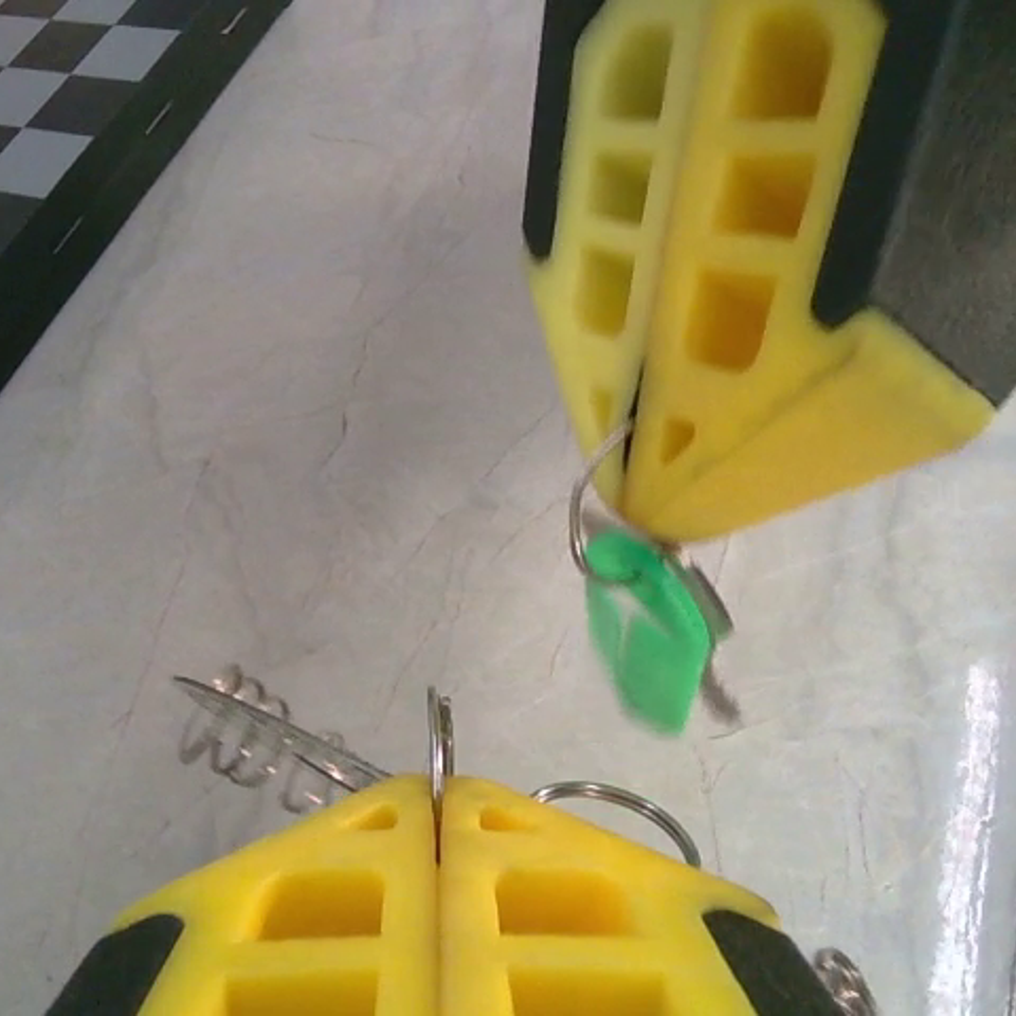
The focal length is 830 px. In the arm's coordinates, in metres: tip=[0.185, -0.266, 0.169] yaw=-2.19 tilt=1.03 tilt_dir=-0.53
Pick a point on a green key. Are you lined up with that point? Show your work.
Green key: pixel (646, 636)
Where the gripper would land if lowered straight down: (523, 946)
Offset right in the picture: about 0.027 m
Offset up in the picture: about 0.027 m
Picture right, in the arm's axes = (cos(yaw), sin(yaw)) = (cos(-2.19), sin(-2.19)) = (-0.580, -0.814)
Picture up, in the arm's axes = (-sin(yaw), cos(yaw)) = (0.814, -0.580)
Move = offset right * picture right + offset up * picture up = 0.027 * (-0.580, -0.814) + 0.027 * (0.814, -0.580) = (0.006, -0.038) m
Goal = tip + move = (0.185, -0.266) + (0.006, -0.038) = (0.191, -0.304) m
Length of the move = sqrt(0.006^2 + (-0.038)^2) = 0.038 m
Lined up (within 0.02 m)? 0.038 >= 0.02, so no
